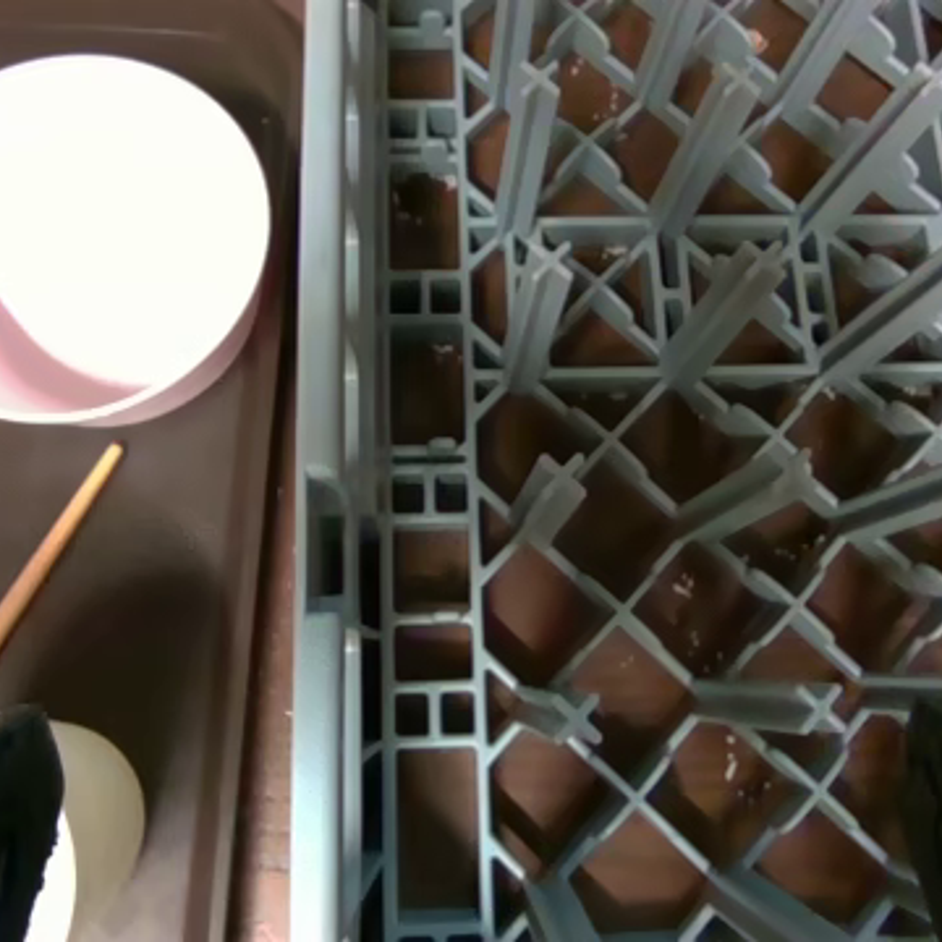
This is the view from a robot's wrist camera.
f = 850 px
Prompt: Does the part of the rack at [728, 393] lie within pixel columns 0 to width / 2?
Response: no

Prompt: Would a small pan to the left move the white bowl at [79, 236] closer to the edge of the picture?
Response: no

